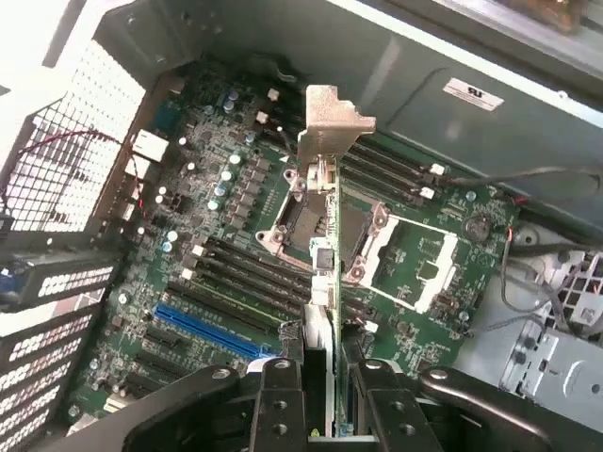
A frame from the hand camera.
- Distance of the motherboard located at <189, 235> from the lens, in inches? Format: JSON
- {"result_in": 12.0}
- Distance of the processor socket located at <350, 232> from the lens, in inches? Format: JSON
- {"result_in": 12.0}
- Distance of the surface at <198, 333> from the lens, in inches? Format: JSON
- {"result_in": 11.7}
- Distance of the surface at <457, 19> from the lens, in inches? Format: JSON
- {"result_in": 6.3}
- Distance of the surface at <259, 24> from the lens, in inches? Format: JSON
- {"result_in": 9.2}
